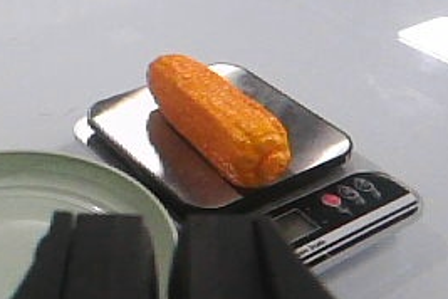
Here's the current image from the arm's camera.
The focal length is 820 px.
How wide should I open the fingers to get around the corn at (237,133)? (in inches) Tell me briefly. Width-wise, the corn at (237,133) comes in at 1.8 in.
Taking depth into account, what's the distance between the scale at (334,200) and the corn at (237,133)? (in inches) Tell me briefly. A string stretched from the scale at (334,200) to the corn at (237,133) would measure 3.1 in.
